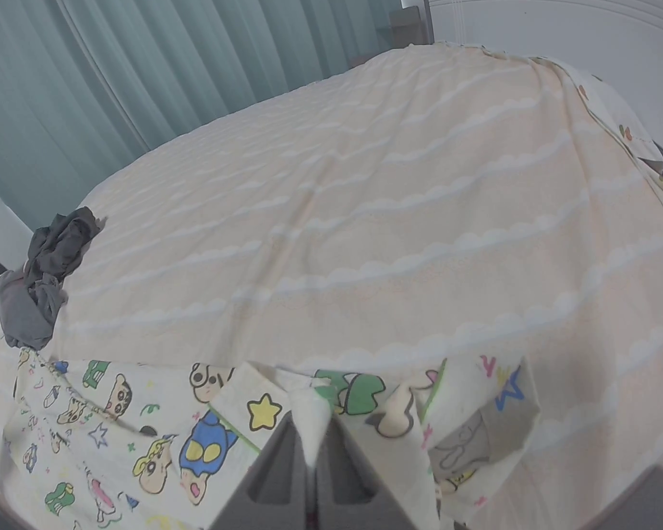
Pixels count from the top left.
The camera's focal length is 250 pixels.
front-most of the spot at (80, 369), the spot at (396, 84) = spot at (80, 369)
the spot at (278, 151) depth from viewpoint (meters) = 0.454
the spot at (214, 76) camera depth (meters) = 1.103
